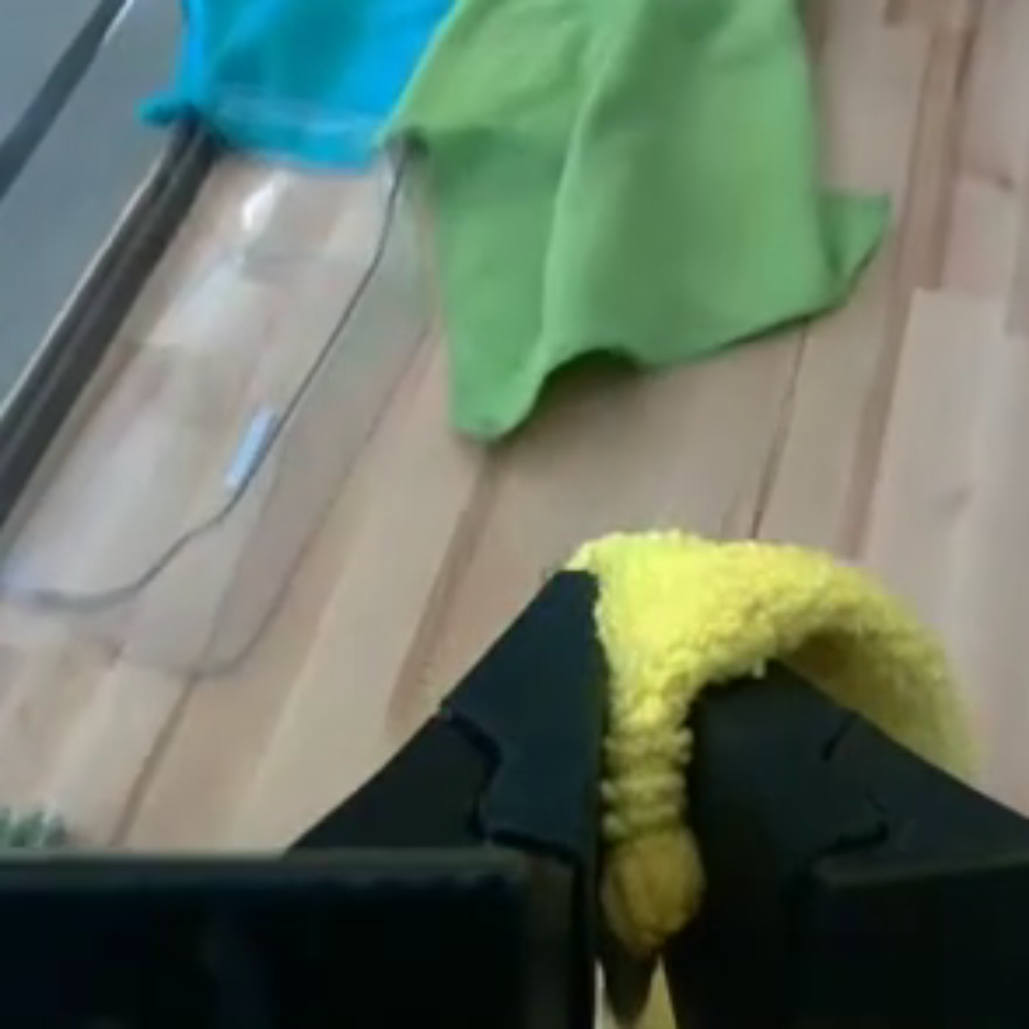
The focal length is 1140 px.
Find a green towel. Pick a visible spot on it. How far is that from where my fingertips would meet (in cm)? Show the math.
Where the fingertips would meet: at (612, 621), depth ≈ 11.0 cm
Green towel: at (649, 236), depth ≈ 57.0 cm
Ahead = object depth - fingertip depth = 57.0 - 11.0 = 46.0 cm
Right of the fingertips ≈ 6.1 cm
Down from the fingertips ≈ -11.3 cm
Distance = √(ahead² + right² + down²) = √(46.0² + 6.1² + (-11.3)²) = 47.8 cm
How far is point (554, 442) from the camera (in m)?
0.535
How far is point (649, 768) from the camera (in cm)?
7.7
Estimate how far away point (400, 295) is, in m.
0.600
